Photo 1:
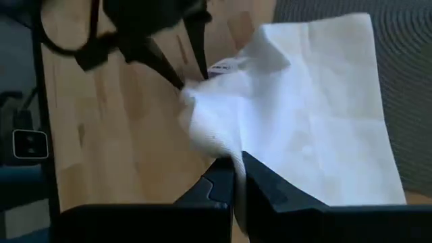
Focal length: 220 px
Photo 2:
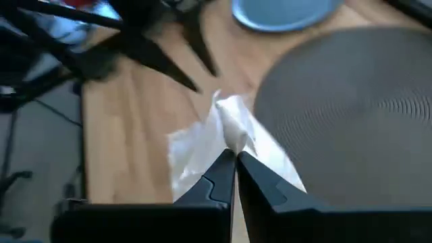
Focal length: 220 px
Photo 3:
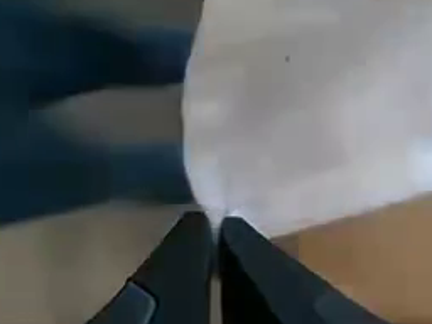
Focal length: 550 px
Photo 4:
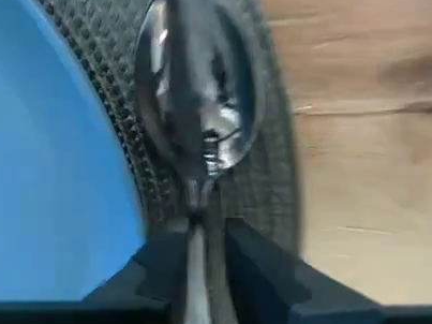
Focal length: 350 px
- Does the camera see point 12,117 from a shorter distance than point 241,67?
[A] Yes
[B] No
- B
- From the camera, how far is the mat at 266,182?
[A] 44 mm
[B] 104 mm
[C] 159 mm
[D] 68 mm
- B
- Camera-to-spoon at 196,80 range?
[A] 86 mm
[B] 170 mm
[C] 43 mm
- A
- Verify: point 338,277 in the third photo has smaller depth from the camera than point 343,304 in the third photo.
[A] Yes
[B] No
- B
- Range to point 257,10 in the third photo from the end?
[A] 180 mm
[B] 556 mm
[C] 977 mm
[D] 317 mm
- B
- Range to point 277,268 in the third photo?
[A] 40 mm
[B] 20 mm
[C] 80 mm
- C
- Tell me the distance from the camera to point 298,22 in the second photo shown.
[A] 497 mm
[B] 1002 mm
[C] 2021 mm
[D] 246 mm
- A
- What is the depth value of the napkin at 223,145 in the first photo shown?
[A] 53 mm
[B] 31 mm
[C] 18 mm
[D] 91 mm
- D
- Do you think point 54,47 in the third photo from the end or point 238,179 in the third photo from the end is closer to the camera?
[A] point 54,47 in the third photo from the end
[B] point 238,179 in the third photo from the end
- B
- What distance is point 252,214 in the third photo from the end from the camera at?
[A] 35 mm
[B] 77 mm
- B
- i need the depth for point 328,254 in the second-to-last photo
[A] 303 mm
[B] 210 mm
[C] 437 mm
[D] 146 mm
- C
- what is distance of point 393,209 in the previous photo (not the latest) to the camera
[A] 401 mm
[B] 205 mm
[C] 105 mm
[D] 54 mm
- A
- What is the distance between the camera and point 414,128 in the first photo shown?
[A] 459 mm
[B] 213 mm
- B
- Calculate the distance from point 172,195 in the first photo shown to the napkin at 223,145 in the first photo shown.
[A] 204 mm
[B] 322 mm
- A
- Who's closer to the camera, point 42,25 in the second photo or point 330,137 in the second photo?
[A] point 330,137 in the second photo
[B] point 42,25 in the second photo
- A
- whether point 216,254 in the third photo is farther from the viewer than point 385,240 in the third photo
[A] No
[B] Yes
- A
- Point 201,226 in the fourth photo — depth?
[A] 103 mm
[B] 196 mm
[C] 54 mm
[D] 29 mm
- A
